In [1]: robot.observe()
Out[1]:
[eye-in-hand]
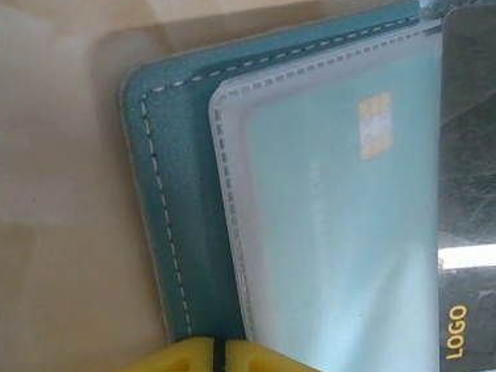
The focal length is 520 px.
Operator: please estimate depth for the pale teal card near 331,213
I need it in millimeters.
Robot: 92 mm
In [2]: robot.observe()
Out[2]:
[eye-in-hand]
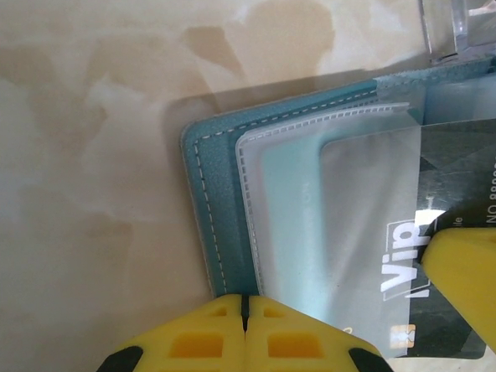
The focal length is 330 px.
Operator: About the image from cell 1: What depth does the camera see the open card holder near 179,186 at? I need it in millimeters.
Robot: 79 mm
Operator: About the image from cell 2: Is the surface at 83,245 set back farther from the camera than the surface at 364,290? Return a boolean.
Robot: False
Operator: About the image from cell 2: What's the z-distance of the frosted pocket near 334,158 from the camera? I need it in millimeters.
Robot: 86 mm
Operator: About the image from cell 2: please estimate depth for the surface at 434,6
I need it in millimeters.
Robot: 100 mm
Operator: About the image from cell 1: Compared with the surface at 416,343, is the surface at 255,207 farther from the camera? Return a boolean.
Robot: False
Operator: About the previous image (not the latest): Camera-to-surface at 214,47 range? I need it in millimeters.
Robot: 75 mm
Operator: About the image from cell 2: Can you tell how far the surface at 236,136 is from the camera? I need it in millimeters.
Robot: 76 mm
